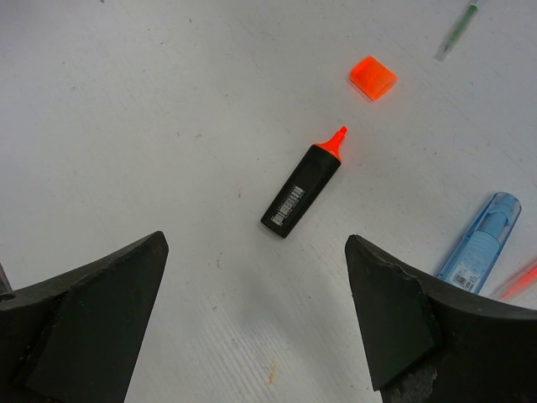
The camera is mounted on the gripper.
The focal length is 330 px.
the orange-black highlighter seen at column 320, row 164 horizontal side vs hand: right
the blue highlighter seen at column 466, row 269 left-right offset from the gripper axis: 5.5 inches right
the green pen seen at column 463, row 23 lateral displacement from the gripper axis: 6.8 inches right
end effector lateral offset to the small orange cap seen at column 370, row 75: 3.5 inches right
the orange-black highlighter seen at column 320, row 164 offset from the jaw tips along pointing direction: 4.0 inches
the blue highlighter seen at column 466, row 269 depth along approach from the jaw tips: 1.0 inches
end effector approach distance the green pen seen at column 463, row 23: 8.6 inches
